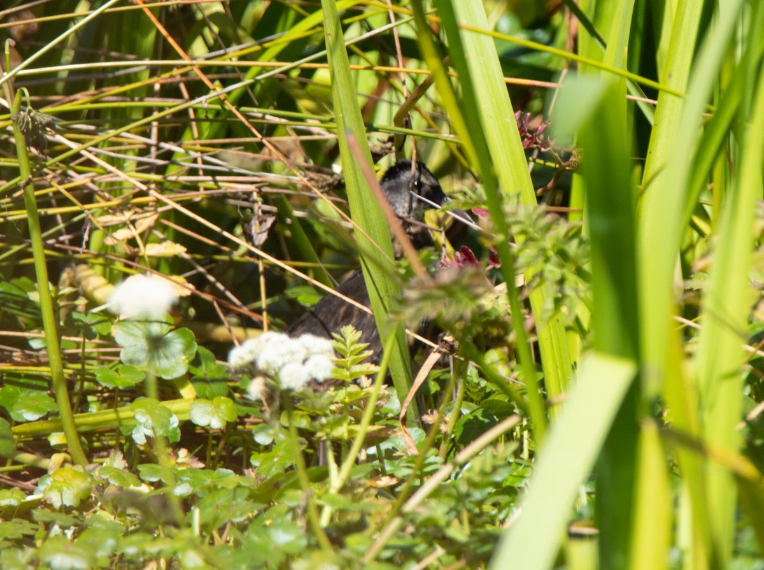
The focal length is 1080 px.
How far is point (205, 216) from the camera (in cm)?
87.8
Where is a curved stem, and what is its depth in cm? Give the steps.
Position in the image: (46, 297)
Endpoints: (6, 89), (76, 462)
Size in pixels = √((76 - 6)² + (462 - 89)²) = 380 px
Physical size ≈ 20.7 cm
Depth = focal length × physical size / size in pixels = 1080 × 20.7 / 380 = 58.8 cm
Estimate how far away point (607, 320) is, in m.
0.376
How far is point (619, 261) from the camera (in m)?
0.371
